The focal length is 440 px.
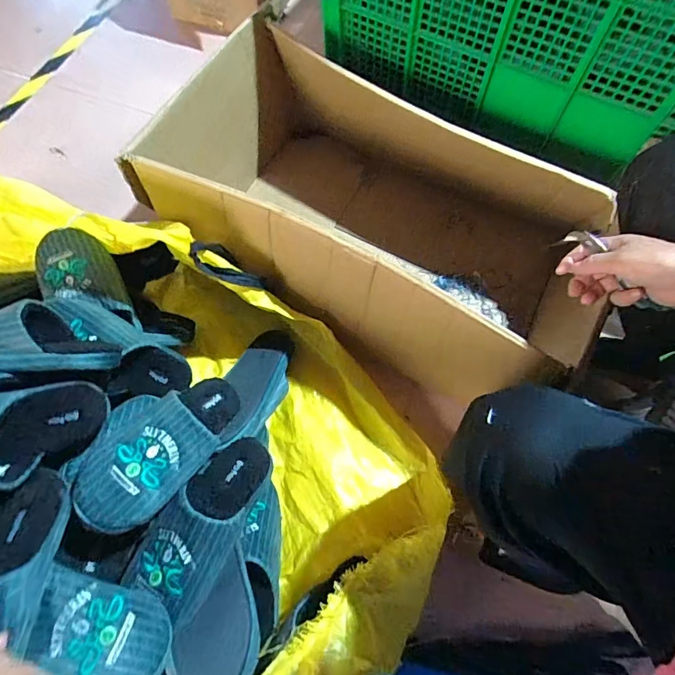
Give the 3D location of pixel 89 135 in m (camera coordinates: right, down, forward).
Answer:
(-0.616, -0.504, 1.069)

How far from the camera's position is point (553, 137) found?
76.2 cm

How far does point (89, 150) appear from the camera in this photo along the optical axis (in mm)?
1058

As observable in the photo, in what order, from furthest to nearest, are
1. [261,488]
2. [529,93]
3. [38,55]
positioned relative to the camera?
[38,55]
[529,93]
[261,488]

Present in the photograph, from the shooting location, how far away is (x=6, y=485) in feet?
1.66

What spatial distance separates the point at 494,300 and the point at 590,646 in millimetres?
572

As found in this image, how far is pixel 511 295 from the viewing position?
0.86 metres

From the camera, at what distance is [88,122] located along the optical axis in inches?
42.25

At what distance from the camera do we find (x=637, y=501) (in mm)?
359

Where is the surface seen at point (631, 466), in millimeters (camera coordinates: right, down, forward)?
(242, 106, 361)

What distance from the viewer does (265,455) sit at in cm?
66.6

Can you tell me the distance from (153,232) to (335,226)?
1.481ft

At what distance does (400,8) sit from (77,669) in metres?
1.03

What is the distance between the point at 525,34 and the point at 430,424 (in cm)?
67.5

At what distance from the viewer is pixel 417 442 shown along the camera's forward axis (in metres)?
0.76

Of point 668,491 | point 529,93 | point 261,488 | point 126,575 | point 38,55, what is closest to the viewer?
point 668,491

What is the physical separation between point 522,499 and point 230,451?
413 millimetres

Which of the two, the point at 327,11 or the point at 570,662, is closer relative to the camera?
the point at 570,662

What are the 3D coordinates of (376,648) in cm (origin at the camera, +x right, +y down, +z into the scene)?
(4.9, 38.6, 56.8)

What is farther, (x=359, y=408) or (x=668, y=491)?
(x=359, y=408)

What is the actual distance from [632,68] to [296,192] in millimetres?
683

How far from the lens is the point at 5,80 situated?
3.747 ft
